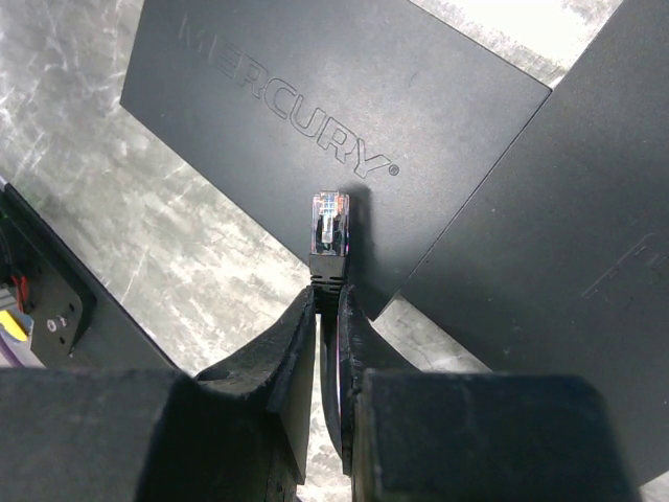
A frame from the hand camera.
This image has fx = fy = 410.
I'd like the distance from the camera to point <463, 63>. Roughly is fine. 14cm
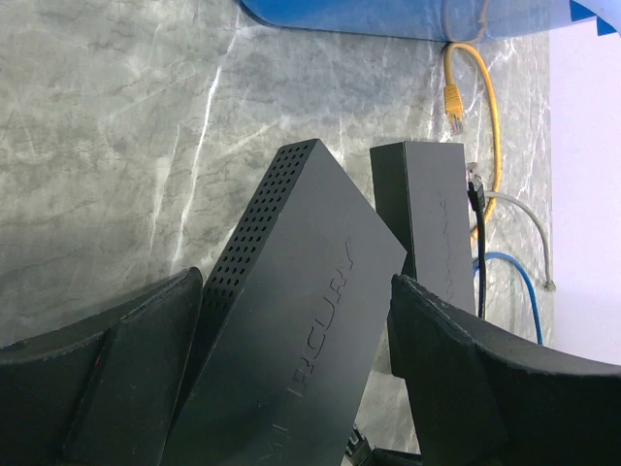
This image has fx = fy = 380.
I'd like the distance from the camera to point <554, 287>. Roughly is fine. 67cm
